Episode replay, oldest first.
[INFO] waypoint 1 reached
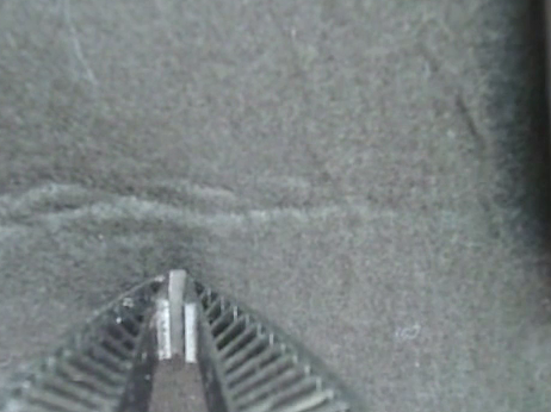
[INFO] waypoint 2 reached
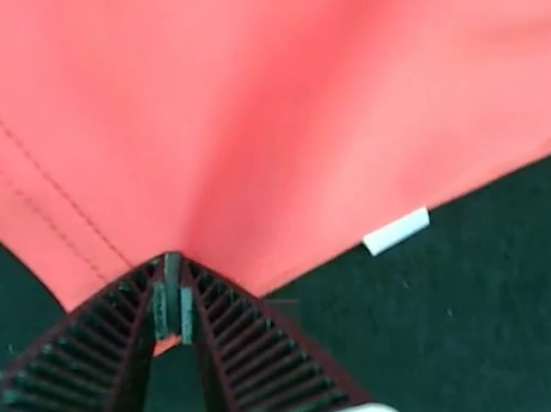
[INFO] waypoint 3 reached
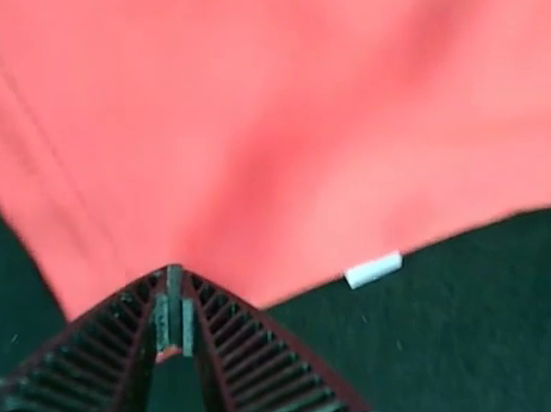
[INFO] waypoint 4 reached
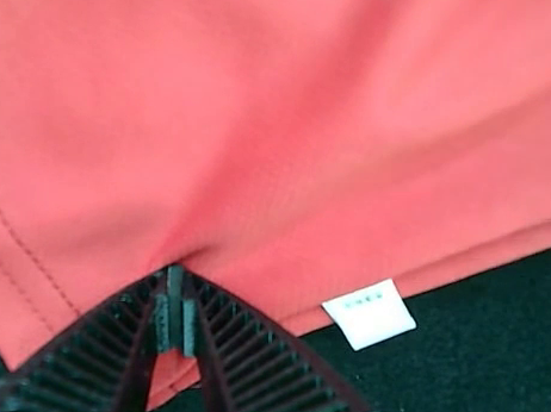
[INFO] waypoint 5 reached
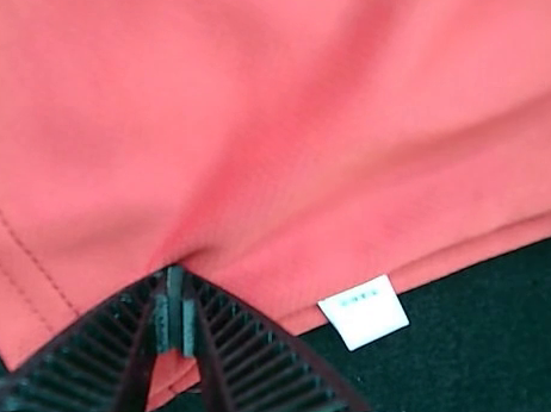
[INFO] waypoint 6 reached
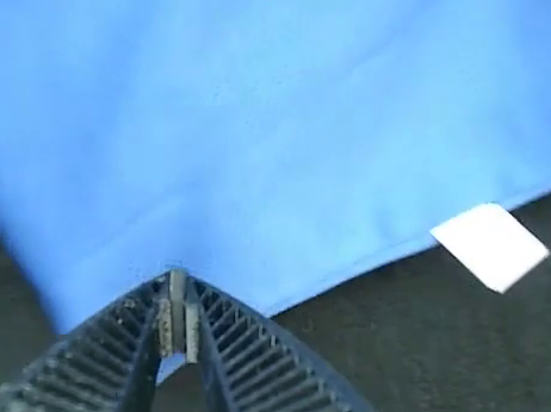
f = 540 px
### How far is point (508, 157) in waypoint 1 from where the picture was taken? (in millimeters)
160 millimetres.

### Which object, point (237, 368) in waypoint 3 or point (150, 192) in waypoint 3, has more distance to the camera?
Point (150, 192) in waypoint 3.

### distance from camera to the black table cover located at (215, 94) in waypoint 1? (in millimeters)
141 millimetres.

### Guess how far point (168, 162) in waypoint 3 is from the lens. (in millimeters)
124 millimetres.

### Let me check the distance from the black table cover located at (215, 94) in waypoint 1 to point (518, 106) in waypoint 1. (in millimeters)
83 millimetres.

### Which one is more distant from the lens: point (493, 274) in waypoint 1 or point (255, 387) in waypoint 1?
Point (493, 274) in waypoint 1.

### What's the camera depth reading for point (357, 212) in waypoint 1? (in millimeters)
159 millimetres.

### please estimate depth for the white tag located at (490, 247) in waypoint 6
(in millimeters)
144 millimetres.

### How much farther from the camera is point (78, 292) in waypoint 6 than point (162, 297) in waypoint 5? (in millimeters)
22 millimetres.

